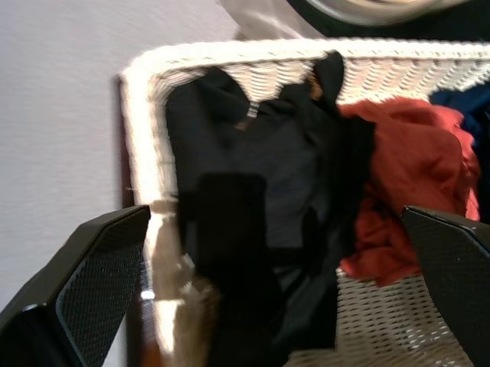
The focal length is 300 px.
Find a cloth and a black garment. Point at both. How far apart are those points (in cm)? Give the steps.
Cloth: at (424, 164), depth ≈ 26.2 cm
Black garment: at (271, 183), depth ≈ 24.9 cm
Offset across the image ≈ 13.9 cm
Depth offset = 26.2 - 24.9 = 1.3 cm
Straight-line distance = sqrt(offset across the image^2 + depth offset^2) = sqrt(13.9^2 + 1.3^2) = 14.0 cm
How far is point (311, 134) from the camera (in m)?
0.267
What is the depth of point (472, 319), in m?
0.080
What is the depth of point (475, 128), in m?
0.298
